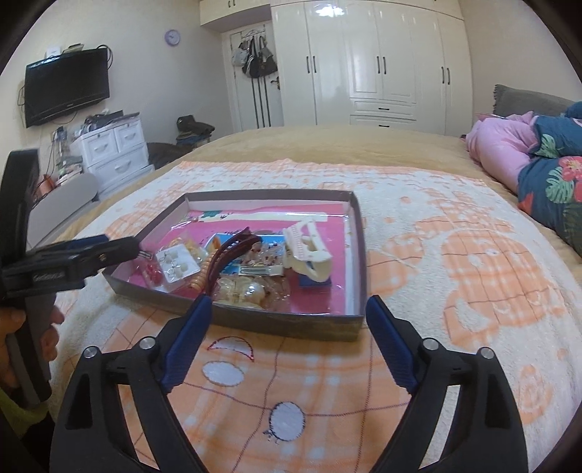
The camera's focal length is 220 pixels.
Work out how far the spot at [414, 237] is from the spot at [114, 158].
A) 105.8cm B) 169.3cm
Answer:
B) 169.3cm
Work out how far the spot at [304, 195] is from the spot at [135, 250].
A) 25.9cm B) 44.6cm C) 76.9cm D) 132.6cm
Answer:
A) 25.9cm
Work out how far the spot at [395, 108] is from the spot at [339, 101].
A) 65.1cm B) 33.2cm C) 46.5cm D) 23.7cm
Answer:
A) 65.1cm
